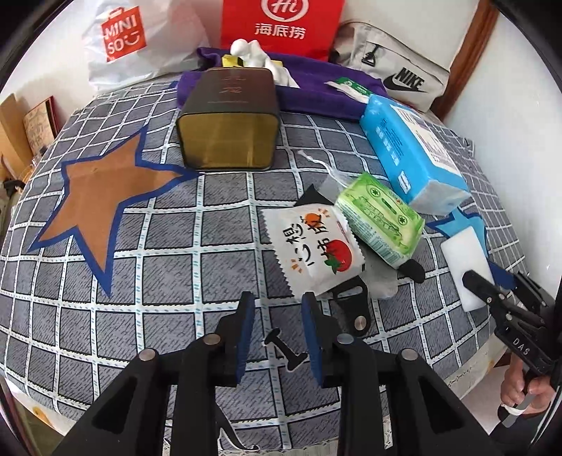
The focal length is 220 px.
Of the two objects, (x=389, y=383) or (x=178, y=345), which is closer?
(x=389, y=383)

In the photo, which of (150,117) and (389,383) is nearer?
(389,383)

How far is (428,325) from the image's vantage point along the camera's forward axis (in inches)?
5.80

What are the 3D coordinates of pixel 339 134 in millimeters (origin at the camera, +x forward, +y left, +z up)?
(239, -77, 137)

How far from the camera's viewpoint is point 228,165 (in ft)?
0.59

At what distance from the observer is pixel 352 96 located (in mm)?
287

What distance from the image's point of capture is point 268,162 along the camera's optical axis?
0.18 meters

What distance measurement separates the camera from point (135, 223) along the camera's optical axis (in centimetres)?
14.4

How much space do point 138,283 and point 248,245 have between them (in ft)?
0.28

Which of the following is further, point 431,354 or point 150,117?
point 150,117

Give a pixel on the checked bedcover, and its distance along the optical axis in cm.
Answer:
(141, 281), 12.7 cm

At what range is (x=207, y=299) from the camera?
131 mm

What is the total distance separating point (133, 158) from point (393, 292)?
0.898ft

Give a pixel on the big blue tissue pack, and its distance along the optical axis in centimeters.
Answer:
(411, 154), 17.2 centimeters

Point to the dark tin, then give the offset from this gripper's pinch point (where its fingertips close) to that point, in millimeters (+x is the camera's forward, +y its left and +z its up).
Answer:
(229, 133), offset (18, 37, 120)

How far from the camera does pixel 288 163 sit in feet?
0.65

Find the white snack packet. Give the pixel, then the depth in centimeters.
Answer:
[313,248], 14.4 centimeters

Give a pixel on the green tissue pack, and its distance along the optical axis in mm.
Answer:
[381, 219], 154 mm

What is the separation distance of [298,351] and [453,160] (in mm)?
466

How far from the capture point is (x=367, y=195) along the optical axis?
15.9cm

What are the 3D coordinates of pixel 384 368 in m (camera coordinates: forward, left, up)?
(0.061, -0.038, -0.045)

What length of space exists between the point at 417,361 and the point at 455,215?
264 millimetres
